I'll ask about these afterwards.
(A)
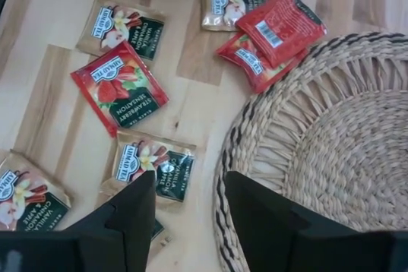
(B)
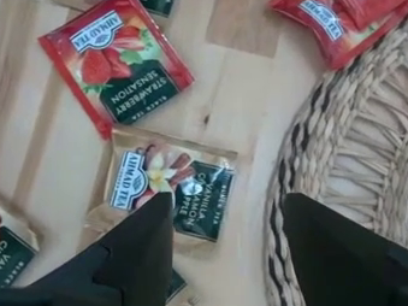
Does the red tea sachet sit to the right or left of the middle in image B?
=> Left.
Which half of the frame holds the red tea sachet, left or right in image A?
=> Left.
